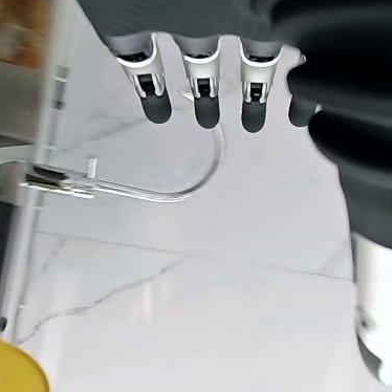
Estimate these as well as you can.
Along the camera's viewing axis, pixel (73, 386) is 78.6 centimetres out.
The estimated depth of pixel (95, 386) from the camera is 79.4 centimetres.
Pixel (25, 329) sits 74.7 centimetres from the camera.
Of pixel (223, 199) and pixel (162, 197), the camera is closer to pixel (162, 197).
